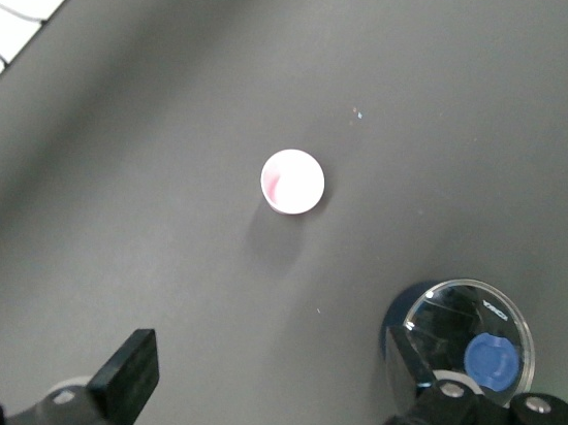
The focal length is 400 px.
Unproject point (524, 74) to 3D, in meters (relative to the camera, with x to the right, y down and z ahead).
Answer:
(0.386, -0.222, 0.619)

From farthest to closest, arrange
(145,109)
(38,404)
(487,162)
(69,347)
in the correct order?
(487,162)
(145,109)
(69,347)
(38,404)

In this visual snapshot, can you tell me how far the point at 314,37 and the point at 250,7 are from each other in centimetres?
10.5

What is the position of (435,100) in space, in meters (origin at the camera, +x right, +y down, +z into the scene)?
(0.232, -0.172, 0.598)

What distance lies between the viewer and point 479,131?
59.9cm

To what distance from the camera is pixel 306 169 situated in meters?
0.495

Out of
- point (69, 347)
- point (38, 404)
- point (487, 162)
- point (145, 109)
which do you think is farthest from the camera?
point (487, 162)

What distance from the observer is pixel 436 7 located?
618 mm

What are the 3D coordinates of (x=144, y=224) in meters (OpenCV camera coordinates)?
(-0.184, 0.015, 0.536)

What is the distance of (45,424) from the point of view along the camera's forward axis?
3.86 inches

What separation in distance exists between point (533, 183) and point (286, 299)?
0.417 meters

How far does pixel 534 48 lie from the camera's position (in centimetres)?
62.7

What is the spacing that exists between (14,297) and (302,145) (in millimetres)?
418

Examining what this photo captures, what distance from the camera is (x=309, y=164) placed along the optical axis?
1.609 ft

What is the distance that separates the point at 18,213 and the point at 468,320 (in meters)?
0.582

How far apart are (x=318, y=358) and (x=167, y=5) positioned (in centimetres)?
54.1

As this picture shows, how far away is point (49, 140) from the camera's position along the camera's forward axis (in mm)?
537

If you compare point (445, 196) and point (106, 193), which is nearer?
point (106, 193)

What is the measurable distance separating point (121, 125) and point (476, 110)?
1.718ft

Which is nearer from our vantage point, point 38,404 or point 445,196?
point 38,404

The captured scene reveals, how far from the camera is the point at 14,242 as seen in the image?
0.518m

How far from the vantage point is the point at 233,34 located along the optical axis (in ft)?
1.902

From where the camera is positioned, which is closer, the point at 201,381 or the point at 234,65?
the point at 201,381
